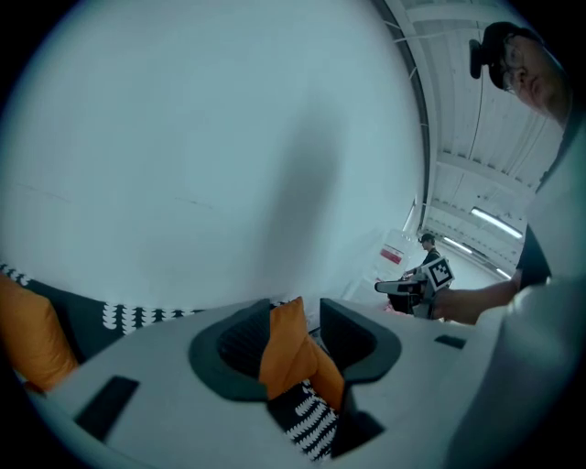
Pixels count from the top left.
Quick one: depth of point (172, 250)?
29.2 cm from the camera.
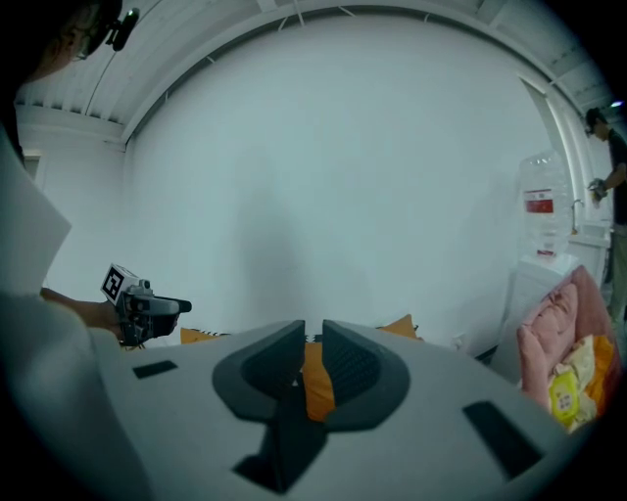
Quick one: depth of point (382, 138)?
50.1 cm from the camera.
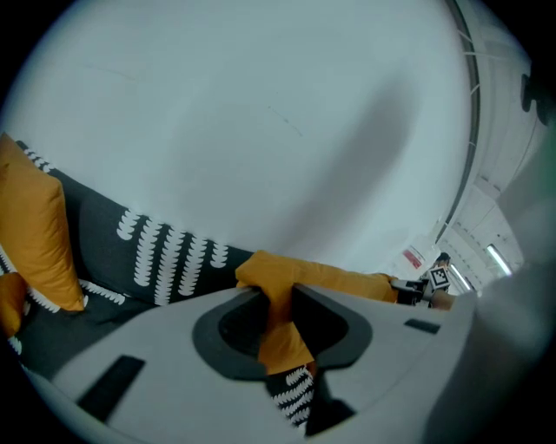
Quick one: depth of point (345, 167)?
34.3 cm from the camera.
